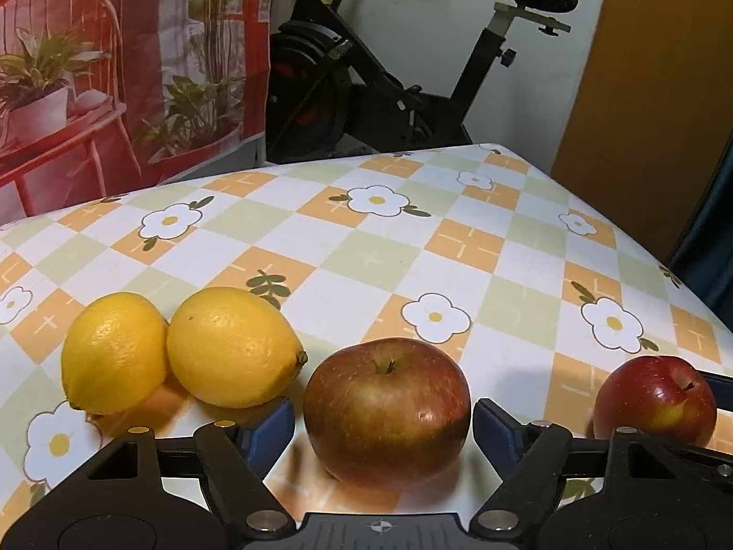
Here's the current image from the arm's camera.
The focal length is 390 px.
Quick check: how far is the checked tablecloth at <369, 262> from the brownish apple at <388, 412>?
About 16.6 centimeters.
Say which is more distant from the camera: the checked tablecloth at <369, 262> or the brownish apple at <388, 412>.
The checked tablecloth.
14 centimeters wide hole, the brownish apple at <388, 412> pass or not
Yes.
